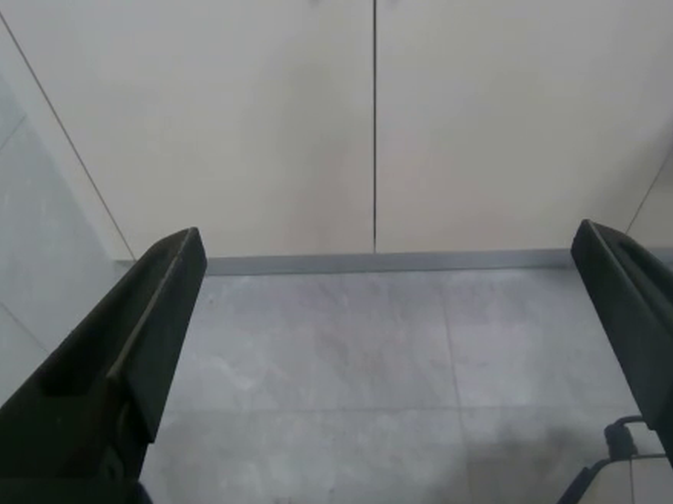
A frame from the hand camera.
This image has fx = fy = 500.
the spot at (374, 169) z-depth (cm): 74.8
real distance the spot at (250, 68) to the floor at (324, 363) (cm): 51.6
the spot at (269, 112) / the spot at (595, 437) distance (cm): 70.4
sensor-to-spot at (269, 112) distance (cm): 67.7
